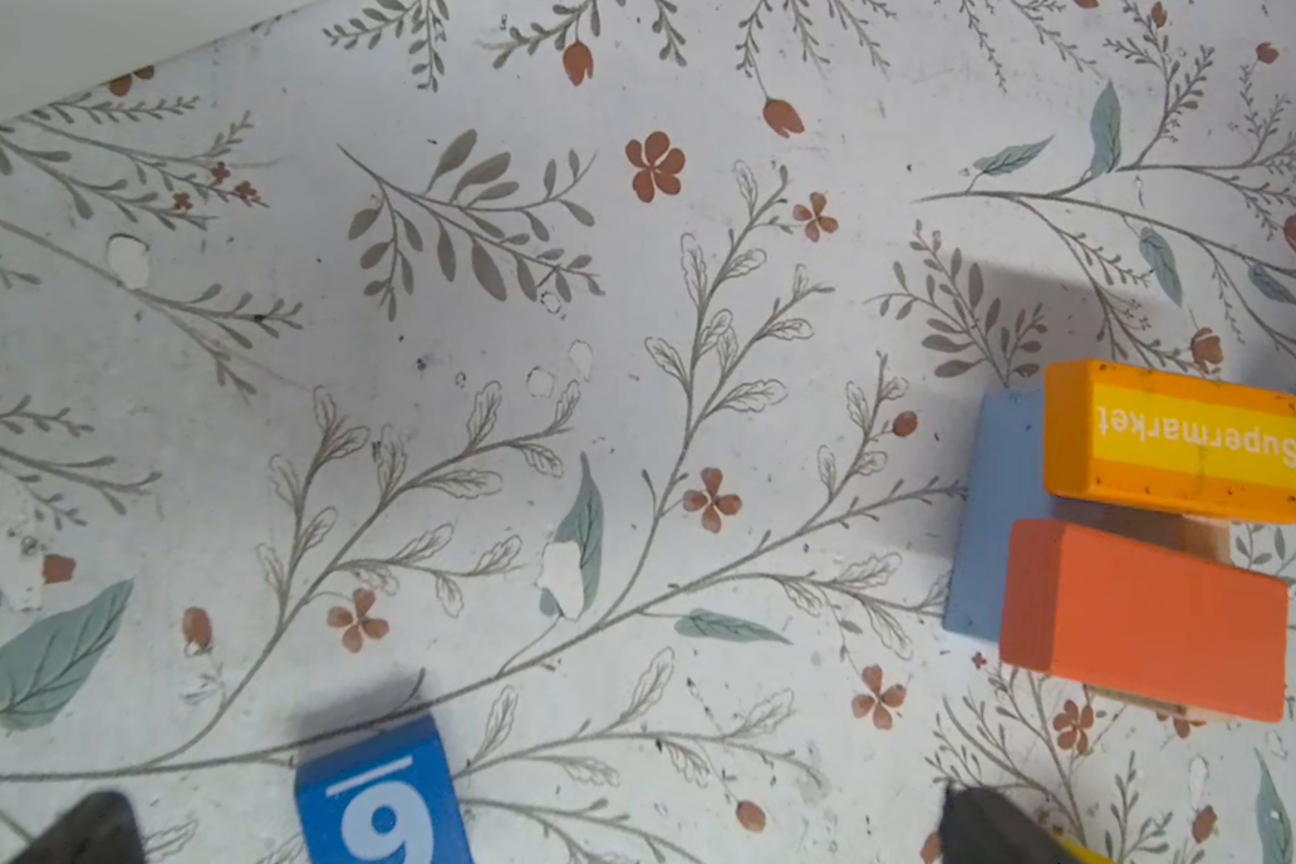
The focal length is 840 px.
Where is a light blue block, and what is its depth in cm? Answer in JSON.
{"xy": [374, 796], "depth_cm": 16.7}
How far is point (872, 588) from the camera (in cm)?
21.4
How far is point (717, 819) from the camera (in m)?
0.20
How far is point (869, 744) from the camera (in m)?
0.21
